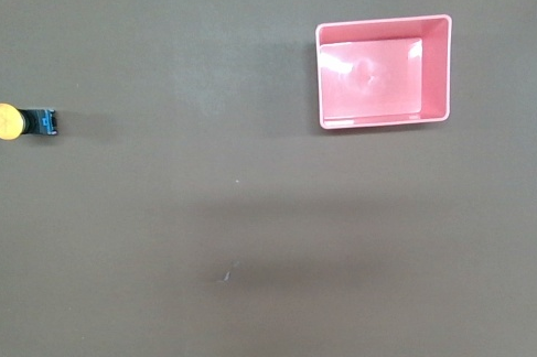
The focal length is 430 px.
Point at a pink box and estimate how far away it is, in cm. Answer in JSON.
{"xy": [384, 69], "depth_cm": 52.6}
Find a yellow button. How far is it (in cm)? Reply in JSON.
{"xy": [3, 120], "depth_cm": 46.4}
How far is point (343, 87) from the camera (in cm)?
53.0
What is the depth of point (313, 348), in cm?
62.0
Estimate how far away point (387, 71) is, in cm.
52.7
